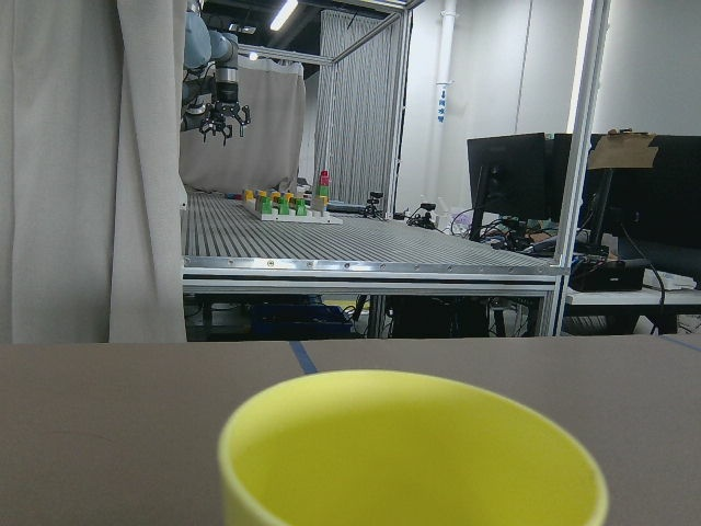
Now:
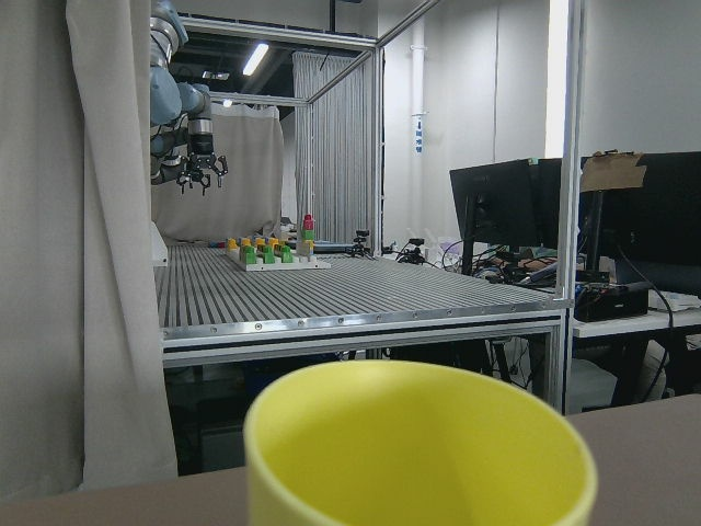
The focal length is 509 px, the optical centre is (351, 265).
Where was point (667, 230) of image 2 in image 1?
[671, 212]
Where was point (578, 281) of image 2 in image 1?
[577, 252]
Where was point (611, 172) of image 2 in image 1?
[624, 151]
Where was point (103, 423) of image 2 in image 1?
[126, 334]
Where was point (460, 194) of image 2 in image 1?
[475, 163]
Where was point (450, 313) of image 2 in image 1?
[450, 269]
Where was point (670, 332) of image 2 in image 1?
[661, 309]
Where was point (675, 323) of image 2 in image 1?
[666, 301]
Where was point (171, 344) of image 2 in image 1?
[190, 271]
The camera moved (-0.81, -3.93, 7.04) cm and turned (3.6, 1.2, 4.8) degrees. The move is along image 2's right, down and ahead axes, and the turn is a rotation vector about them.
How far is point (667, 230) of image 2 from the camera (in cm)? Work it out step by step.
Same point in image 1: (671, 212)
Lens distortion: small
Corrected for the turn = (671, 212) rotated by (-3.6, -1.2, -4.8) degrees = (650, 219)
Disparity in x = 650 - 667 = -17 px
Pixels from centre = 650 - 351 = 299 px
Depth = (focal length * move right - pixels from centre * move ahead) / disparity = (509 * (-0.81) - 299 * 7.04) / (-17) = (-412.29 - 2104.96) / (-17) = -2517.25 / (-17) = 148.1 cm
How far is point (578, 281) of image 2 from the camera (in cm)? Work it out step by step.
Same point in image 1: (577, 252)
Lens distortion: small
Corrected for the turn = (577, 252) rotated by (-3.6, -1.2, -4.8) degrees = (564, 266)
Disparity in y = 266 - 281 = -15 px
Pixels from centre = 266 - 265 = 1 px
Depth = (focal length * move down - pixels from centre * move ahead) / disparity = (509 * (-3.93) - 1 * 7.04) / (-15) = (-2000.37 - 7.04) / (-15) = -2007.41 / (-15) = 133.8 cm
